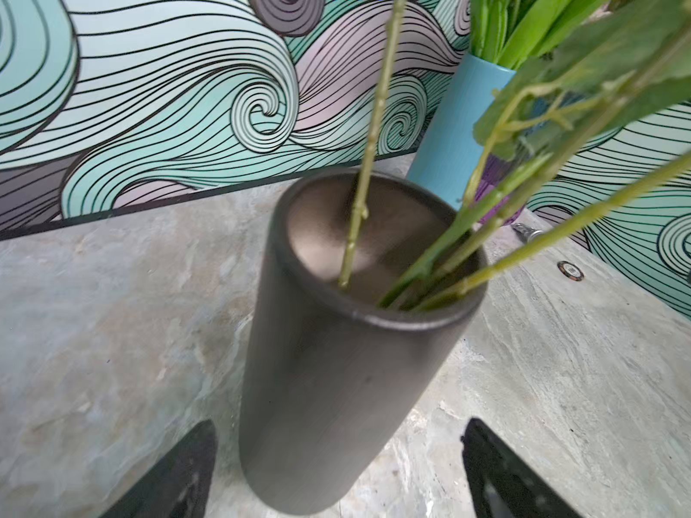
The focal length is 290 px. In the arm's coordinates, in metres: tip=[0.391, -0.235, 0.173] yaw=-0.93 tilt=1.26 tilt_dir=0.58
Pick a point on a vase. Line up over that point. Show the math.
Vase: at (449, 153)
Spot straight below the gripper: (306, 496)
Gap right in the picture ≈ 0.160 m
Gap up in the picture ≈ 0.343 m
Picture right, in the arm's axes = (cos(yaw), sin(yaw)) = (cos(-0.93), sin(-0.93)) = (0.598, -0.802)
Picture up, in the arm's axes = (-sin(yaw), cos(yaw)) = (0.802, 0.598)
Move = gap right × picture right + gap up × picture up = 0.160 × (0.598, -0.802) + 0.343 × (0.802, 0.598) = (0.371, 0.077) m
New position = tip + move = (0.391, -0.235) + (0.371, 0.077) = (0.762, -0.158) m
Distance to move = √(0.371² + 0.077²) = 0.379 m
Lined up already (within 0.02 m)? 0.379 ≥ 0.02, so no
